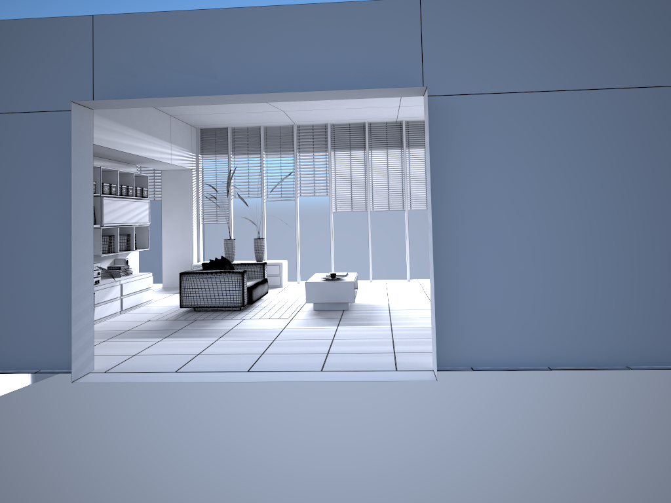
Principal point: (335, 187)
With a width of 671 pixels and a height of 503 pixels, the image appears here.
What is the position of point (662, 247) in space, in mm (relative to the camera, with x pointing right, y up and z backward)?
(2601, -482, -4589)

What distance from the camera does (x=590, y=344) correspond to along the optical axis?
4.59 meters

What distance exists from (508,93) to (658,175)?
1351 millimetres

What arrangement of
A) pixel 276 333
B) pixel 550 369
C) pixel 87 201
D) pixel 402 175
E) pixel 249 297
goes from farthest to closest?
pixel 402 175 > pixel 249 297 > pixel 276 333 > pixel 87 201 > pixel 550 369

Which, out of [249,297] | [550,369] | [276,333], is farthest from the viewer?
[249,297]

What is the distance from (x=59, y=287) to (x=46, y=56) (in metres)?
2.01

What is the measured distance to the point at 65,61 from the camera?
5036mm

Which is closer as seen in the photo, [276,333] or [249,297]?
[276,333]

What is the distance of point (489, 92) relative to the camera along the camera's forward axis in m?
4.75

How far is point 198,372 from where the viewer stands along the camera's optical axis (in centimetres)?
471

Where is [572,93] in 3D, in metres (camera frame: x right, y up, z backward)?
(1.93, 0.76, -4.70)

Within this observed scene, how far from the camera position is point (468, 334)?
467cm

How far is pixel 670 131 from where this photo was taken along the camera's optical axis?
463 centimetres

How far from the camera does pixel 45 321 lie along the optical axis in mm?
4933

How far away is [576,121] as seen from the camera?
4.69 meters

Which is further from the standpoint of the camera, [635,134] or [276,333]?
[276,333]

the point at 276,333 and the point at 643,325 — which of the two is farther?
the point at 276,333

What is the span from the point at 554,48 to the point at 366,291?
581 centimetres

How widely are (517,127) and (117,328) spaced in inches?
198

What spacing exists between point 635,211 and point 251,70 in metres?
3.35

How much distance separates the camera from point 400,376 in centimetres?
447

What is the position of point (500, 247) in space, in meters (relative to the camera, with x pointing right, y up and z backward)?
(1.34, -0.49, -4.68)

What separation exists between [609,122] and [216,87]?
10.7 feet
